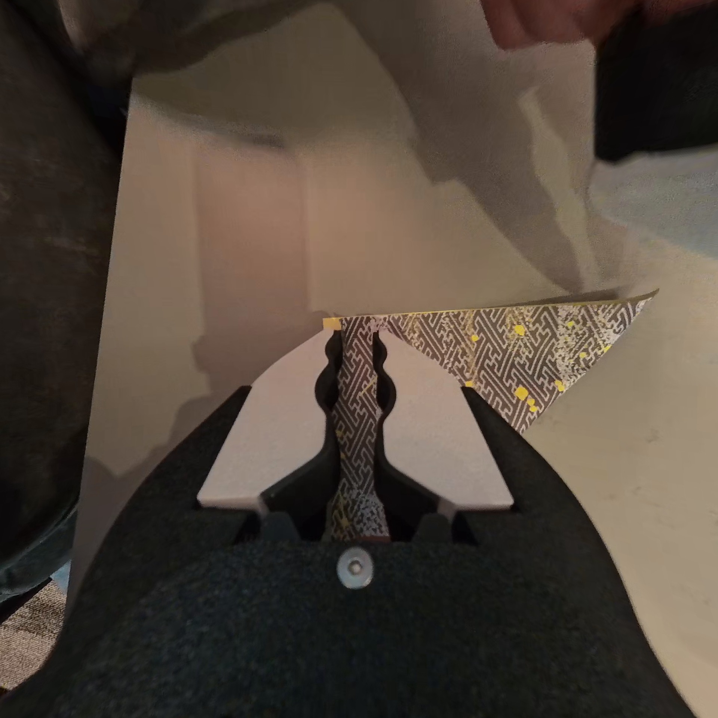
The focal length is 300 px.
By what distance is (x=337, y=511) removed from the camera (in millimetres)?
150

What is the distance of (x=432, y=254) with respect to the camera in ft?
0.463

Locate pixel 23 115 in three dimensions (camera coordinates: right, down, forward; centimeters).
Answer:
(-13.5, -9.8, 12.1)

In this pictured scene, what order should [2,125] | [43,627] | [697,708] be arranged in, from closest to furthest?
[2,125] < [697,708] < [43,627]

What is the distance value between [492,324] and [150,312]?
160mm

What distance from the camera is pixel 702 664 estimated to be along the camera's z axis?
0.162 metres

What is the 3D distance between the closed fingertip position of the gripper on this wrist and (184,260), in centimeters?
9.0

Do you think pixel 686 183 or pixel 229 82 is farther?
pixel 229 82

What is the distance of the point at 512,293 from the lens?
0.142 metres

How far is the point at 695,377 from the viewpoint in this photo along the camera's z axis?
0.474ft

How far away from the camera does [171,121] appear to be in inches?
5.35

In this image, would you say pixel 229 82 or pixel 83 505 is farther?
pixel 83 505

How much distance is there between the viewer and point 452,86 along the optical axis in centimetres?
13.2

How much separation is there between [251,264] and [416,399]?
104 mm

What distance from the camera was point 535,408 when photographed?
131 millimetres

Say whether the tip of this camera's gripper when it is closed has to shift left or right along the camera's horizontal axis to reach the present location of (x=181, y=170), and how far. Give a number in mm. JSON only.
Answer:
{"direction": "left", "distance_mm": 81}

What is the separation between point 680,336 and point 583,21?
138 millimetres

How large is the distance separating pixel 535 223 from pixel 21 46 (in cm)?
22.7

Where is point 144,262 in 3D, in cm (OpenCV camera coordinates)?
(-10.2, -4.6, 14.4)

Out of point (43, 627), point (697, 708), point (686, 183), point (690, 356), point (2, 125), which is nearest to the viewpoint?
point (686, 183)

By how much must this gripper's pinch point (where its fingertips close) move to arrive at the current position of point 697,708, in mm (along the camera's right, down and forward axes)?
(187, 202, 23)

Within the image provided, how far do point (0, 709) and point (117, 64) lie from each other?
235 mm

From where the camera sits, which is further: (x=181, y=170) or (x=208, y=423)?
(x=181, y=170)

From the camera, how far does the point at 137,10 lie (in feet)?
0.411

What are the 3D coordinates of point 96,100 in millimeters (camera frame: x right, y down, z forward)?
(-125, -123, 143)

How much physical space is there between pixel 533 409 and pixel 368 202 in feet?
0.389

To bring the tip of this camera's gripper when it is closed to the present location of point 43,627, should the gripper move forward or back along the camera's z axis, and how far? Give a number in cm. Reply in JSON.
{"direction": "forward", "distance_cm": 82.7}
